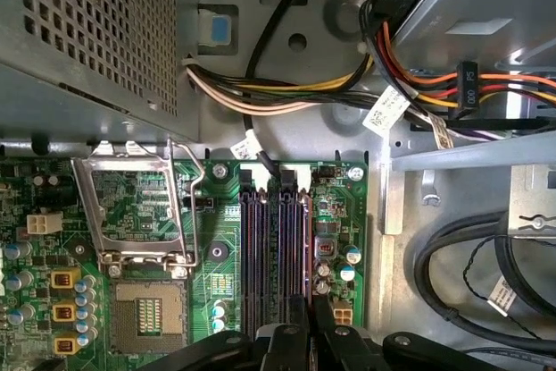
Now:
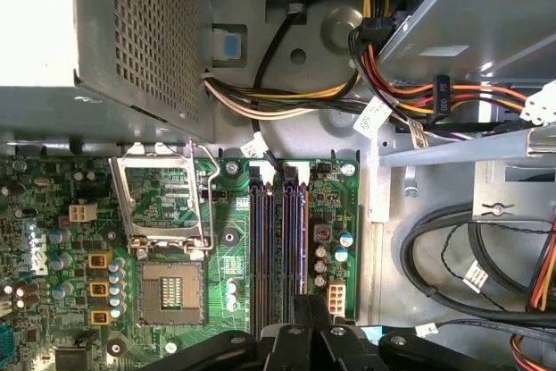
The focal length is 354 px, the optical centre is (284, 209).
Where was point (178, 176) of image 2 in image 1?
[158, 181]
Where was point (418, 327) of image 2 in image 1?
hidden
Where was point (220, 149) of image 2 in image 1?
[207, 150]
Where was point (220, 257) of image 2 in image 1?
[207, 274]
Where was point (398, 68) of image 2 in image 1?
[417, 52]
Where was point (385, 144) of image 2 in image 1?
[398, 144]
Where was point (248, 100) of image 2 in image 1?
[239, 92]
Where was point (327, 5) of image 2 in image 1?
out of view
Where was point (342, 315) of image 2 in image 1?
hidden
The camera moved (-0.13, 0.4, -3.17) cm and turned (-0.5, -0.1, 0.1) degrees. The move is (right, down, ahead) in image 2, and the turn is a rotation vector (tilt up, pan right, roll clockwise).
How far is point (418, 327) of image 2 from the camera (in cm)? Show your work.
Match in image 1: hidden, so can't triangulate
Depth by eye ≈ 23.6 cm
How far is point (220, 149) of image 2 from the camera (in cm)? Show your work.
Match in image 1: (207, 150)
Lens distortion: small
Corrected for the turn = (207, 150) rotated by (0.5, 0.1, -0.1) degrees = (207, 147)
Shift in x = 207 - 220 = -13 px
Pixels from centre = 207 - 284 = -77 px
Depth = (focal length · move right - pixels from centre · move ahead) / shift = (354 · (-0.13) - (-77) · (-3.17)) / (-13) = (-46.02 - 244.09) / (-13) = -290.11 / (-13) = 22.3 cm
